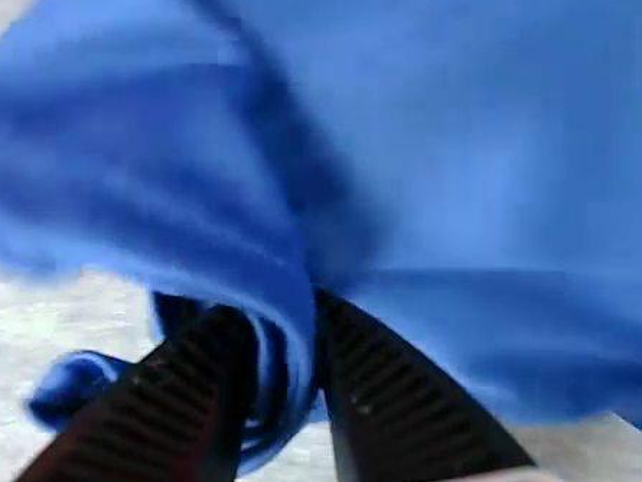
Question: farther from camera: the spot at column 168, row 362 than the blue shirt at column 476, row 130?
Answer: nope

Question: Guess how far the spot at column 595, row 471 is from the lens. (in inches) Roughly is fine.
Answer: 10 in

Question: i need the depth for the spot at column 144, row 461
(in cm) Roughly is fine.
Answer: 9 cm

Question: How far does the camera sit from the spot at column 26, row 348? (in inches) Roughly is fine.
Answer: 8 in

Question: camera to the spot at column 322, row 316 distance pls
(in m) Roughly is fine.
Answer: 0.12 m

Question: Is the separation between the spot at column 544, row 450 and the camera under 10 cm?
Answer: nope

